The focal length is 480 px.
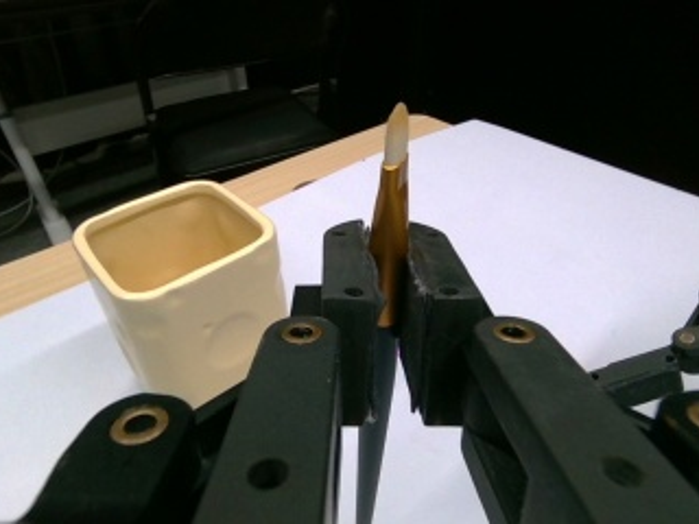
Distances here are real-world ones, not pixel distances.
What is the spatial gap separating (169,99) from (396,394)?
4.934ft

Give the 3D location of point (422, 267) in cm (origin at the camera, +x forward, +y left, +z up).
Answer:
(9.2, -1.4, -0.1)

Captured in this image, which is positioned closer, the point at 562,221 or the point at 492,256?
the point at 492,256

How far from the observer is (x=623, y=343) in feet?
1.030

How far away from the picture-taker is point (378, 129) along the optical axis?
2.092 ft

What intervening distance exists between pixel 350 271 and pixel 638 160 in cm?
109.5

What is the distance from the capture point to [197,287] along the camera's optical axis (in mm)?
208

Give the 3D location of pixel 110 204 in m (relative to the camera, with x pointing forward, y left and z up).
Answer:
(1.672, 0.844, 0.204)

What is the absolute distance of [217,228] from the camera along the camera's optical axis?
28.0 cm

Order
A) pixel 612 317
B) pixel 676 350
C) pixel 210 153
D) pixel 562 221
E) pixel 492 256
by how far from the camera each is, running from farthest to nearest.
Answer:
1. pixel 210 153
2. pixel 562 221
3. pixel 492 256
4. pixel 612 317
5. pixel 676 350

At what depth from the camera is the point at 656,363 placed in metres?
0.182

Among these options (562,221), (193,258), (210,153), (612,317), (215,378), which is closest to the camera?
(215,378)

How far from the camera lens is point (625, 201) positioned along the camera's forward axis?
451mm

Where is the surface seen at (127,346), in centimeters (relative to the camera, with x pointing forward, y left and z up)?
(23.4, 11.0, -4.2)

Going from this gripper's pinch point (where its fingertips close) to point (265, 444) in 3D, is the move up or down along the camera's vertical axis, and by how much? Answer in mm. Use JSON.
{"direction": "down", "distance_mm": 19}

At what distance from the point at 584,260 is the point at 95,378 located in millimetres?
369

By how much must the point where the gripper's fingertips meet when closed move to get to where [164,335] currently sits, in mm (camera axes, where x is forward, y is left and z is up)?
(98, 92, -30)

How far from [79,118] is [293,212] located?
4.458 ft

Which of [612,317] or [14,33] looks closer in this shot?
[612,317]

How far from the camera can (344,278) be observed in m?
0.088

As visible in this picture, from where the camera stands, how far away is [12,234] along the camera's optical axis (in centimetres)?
154.9

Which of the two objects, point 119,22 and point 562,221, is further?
point 119,22

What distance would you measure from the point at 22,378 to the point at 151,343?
0.154 metres

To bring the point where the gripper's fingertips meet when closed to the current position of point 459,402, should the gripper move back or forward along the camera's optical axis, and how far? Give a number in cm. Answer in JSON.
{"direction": "back", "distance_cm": 2.5}

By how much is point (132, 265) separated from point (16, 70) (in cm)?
158.4

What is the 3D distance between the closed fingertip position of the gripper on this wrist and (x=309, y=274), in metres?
0.267

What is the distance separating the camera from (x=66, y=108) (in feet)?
4.704
